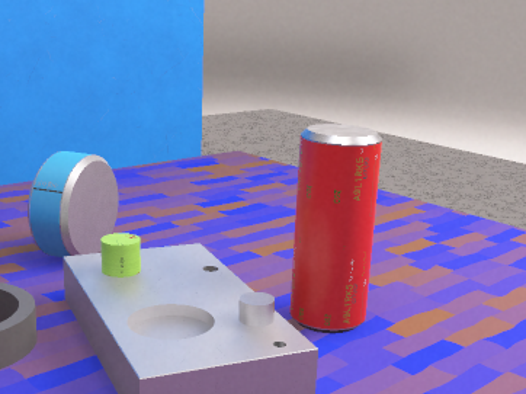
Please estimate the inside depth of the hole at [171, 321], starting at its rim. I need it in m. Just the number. 0.008
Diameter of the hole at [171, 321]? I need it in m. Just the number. 0.051
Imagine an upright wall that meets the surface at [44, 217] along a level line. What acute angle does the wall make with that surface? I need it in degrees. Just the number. 2
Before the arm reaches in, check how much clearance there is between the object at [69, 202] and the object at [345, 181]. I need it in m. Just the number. 0.179
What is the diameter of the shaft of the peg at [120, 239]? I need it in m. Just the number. 0.026
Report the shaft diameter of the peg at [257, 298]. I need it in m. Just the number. 0.021
